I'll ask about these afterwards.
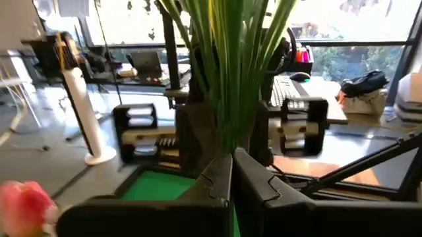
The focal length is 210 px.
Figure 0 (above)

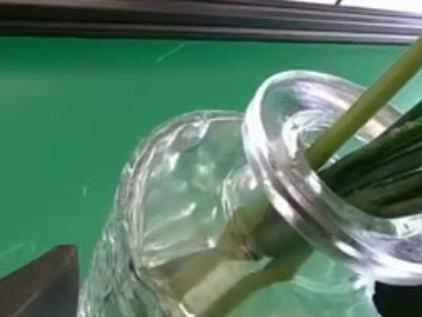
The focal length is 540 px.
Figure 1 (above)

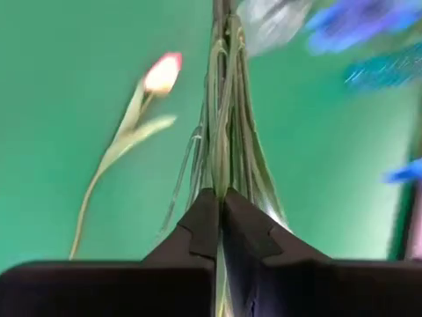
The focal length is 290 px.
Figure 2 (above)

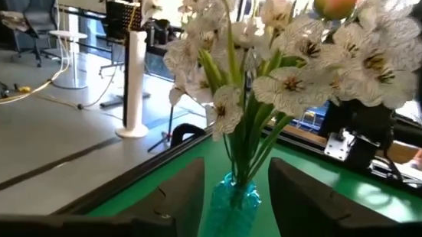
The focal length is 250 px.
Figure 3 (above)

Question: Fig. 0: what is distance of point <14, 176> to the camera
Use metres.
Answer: about 2.11 m

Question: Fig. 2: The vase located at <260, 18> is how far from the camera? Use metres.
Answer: about 0.42 m

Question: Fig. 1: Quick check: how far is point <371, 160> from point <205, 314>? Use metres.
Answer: about 0.04 m

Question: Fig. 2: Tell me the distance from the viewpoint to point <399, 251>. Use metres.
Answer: about 0.55 m

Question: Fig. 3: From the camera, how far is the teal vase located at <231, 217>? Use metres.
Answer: about 0.27 m

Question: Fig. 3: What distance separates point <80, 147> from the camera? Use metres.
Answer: about 2.09 m

